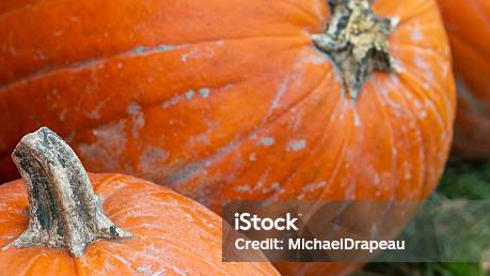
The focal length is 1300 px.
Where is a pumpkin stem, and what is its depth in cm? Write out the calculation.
Location: (59, 197)
Endpoints: (30, 134), (83, 253)
Size in pixels = √((83 - 30)² + (253 - 134)²) = 130 px
Real size ≈ 7.0 cm
Depth = focal length · real size / size in pixels = 1300 · 7.0 / 130 = 70.0 cm
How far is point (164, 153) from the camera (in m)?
0.82
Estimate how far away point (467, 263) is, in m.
1.03
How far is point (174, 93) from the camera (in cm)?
81.4
